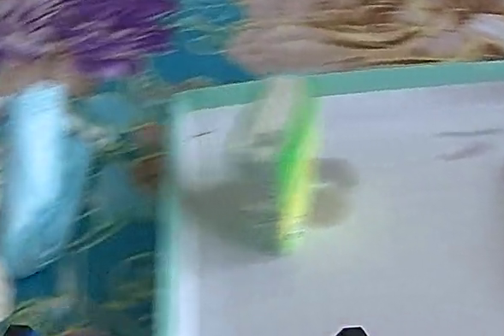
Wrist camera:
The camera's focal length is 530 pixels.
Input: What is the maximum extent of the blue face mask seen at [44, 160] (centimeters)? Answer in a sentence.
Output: The longest measurement of the blue face mask seen at [44, 160] is around 9.1 cm.
